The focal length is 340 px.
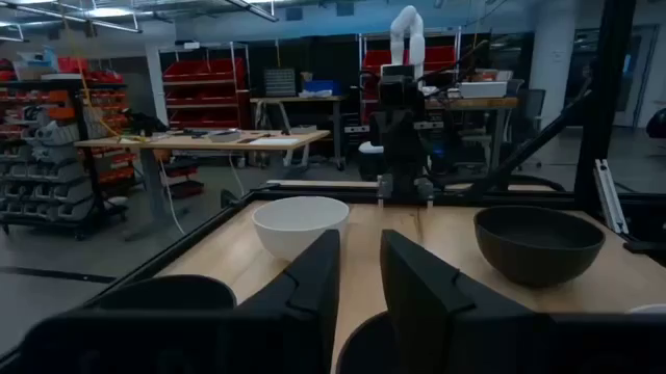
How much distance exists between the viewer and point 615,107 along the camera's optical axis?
2.022 feet

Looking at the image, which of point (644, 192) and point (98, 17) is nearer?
point (644, 192)

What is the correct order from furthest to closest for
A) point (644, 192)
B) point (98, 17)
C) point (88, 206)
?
1. point (98, 17)
2. point (88, 206)
3. point (644, 192)

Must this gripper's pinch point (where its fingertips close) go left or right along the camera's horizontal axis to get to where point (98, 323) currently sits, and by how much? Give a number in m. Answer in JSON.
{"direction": "left", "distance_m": 0.035}

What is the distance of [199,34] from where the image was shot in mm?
4430

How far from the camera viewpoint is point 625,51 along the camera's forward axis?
1.893 feet

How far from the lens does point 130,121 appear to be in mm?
2585

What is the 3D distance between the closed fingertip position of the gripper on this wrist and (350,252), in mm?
440

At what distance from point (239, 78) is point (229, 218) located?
11.558 ft

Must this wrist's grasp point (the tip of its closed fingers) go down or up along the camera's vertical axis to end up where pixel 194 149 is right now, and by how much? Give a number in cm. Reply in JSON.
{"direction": "up", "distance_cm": 27.0}

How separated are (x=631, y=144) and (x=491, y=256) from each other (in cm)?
528.6

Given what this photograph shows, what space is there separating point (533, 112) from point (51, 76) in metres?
4.14

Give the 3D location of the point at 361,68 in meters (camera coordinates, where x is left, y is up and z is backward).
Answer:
(-0.286, 1.329, -3.656)

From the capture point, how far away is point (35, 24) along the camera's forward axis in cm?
418.9

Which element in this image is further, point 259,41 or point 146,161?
point 259,41

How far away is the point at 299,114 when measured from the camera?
365.7 centimetres

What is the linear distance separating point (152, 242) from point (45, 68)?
1448mm

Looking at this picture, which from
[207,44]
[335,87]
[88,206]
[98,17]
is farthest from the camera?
[98,17]

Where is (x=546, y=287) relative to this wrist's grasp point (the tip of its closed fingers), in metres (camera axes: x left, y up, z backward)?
(-0.261, -0.106, -0.319)

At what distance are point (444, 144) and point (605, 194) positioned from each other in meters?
1.96

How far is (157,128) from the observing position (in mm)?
2656

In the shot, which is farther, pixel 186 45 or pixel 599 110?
pixel 186 45

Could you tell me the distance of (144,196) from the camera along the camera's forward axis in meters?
3.48

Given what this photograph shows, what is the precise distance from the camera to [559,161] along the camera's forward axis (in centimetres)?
373.0

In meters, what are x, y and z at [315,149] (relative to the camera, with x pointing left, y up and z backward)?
(0.225, 0.476, -3.909)

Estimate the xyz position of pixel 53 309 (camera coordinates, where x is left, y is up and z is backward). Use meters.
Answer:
(1.487, -0.629, -1.761)

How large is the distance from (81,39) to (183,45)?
159.4cm
